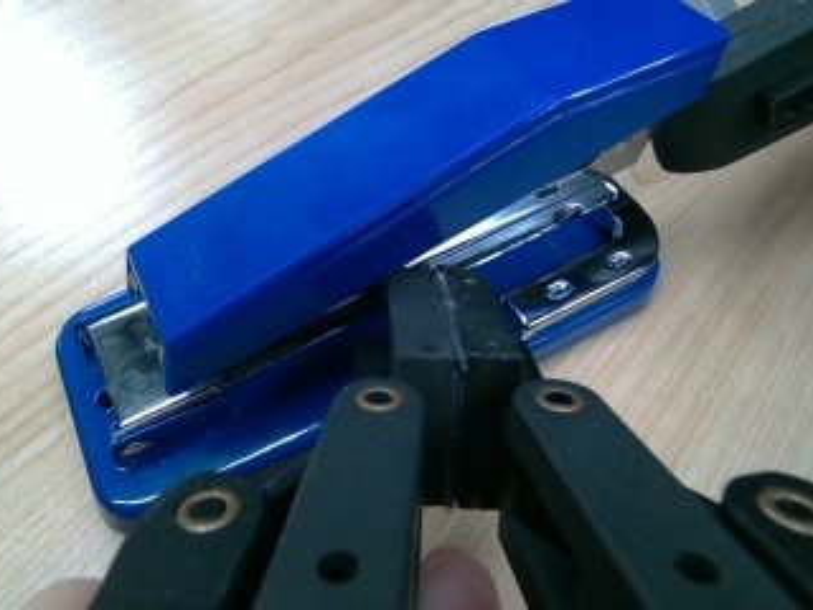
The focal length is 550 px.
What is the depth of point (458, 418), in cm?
6.8
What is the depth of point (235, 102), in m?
0.17
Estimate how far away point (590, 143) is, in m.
0.10
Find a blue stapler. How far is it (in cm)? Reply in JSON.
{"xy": [450, 176], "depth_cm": 8.6}
